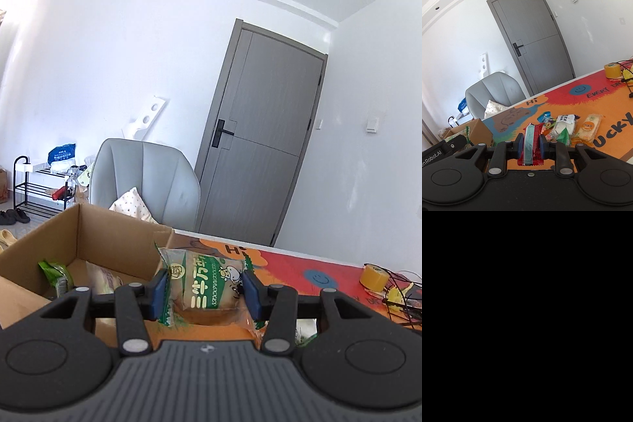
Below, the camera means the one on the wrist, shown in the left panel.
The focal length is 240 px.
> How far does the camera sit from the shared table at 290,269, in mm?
525 mm
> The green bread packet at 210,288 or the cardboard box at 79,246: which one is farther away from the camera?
the cardboard box
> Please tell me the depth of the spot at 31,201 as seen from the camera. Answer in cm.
183.5 cm
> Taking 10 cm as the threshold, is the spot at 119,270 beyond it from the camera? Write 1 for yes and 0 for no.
1
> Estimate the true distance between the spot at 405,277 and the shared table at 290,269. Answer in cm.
56.4 cm
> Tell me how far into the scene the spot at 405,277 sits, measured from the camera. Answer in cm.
65.2 cm
